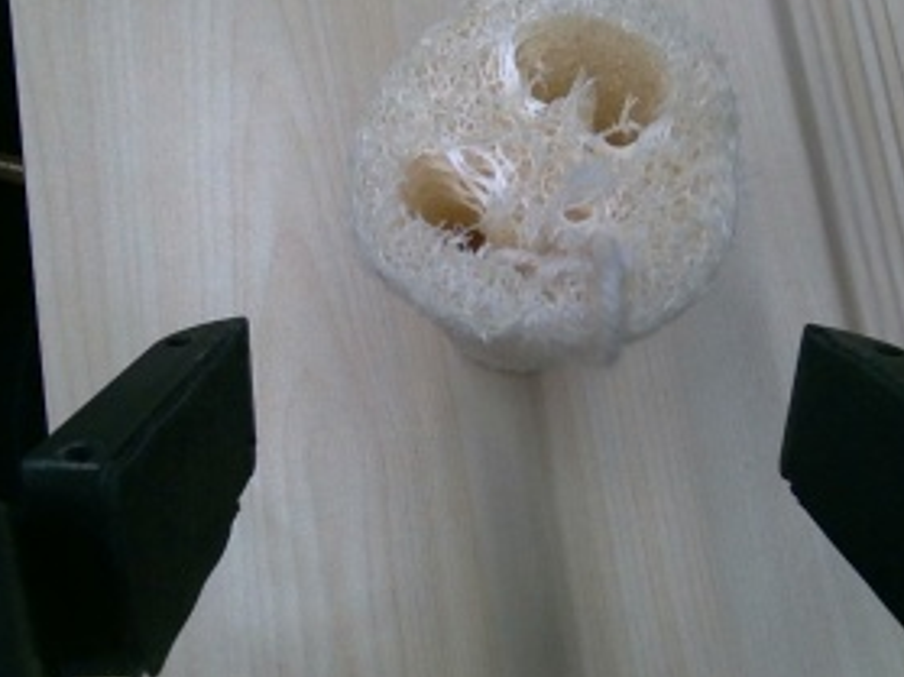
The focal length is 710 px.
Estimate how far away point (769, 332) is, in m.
0.178
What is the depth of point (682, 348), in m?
0.179
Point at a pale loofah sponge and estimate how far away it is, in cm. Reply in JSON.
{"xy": [549, 140], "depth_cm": 10.5}
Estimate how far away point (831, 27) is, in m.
0.186
